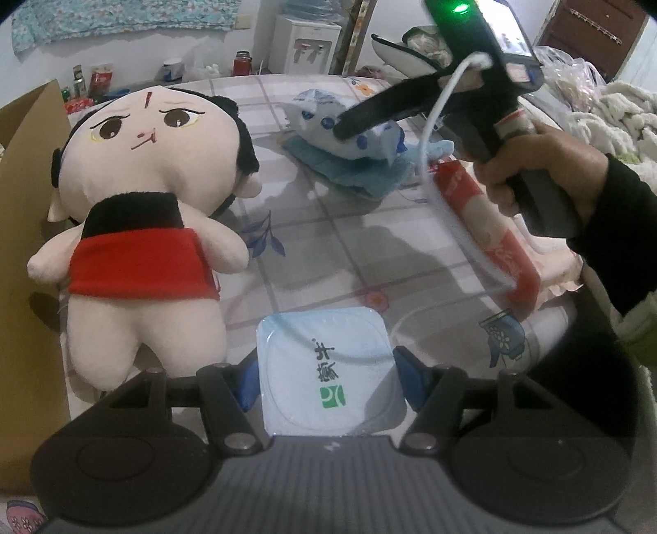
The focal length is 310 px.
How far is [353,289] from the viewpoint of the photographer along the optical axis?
0.247m

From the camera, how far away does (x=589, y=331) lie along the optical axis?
0.913 ft

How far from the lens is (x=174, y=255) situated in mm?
150

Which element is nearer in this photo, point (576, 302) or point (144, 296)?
point (144, 296)

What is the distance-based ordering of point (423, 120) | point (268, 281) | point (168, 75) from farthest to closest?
point (168, 75), point (423, 120), point (268, 281)

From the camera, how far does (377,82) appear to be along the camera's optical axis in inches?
19.09

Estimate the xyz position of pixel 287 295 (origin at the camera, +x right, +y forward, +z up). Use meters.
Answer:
(-0.033, 0.231, -0.010)

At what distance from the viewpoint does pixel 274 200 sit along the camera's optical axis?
282 millimetres

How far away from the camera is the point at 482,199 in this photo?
0.290 meters

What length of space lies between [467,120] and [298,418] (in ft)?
0.666

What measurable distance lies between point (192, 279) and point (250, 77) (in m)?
0.419

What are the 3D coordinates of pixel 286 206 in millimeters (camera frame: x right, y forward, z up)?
(-42, 280, 70)

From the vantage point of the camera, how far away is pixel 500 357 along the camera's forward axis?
0.234 meters

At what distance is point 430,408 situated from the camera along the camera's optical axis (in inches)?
2.93

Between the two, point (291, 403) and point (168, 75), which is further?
point (168, 75)

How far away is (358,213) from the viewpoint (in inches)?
11.66

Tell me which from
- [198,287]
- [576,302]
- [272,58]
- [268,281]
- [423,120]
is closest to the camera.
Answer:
[198,287]

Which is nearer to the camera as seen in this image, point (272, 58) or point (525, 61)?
point (525, 61)

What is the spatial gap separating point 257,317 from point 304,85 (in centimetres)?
39.8

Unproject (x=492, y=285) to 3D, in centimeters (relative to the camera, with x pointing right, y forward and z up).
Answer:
(16.5, 28.3, -0.4)

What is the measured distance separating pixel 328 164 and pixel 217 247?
0.186m

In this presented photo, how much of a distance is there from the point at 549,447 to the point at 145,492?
0.084 m

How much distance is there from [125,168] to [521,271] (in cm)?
32.8
